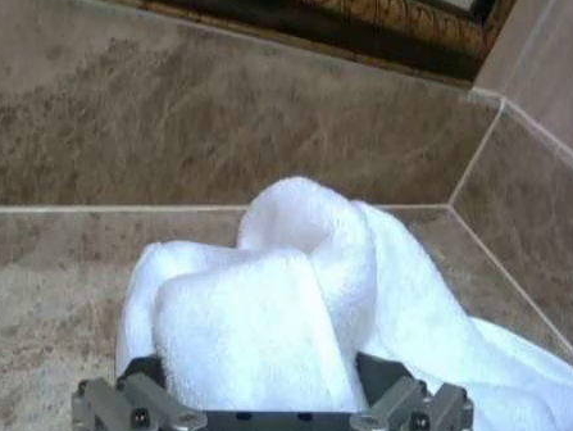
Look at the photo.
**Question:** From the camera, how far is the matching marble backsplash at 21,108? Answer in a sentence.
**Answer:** The camera is 22.9 cm from the matching marble backsplash at 21,108.

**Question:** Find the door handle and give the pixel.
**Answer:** I don't see any door handle in this image.

